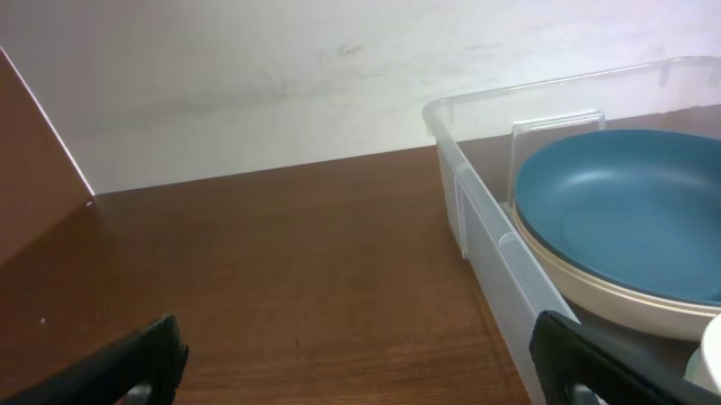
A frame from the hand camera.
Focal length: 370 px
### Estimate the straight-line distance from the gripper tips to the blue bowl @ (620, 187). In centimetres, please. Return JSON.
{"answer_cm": 35.6}

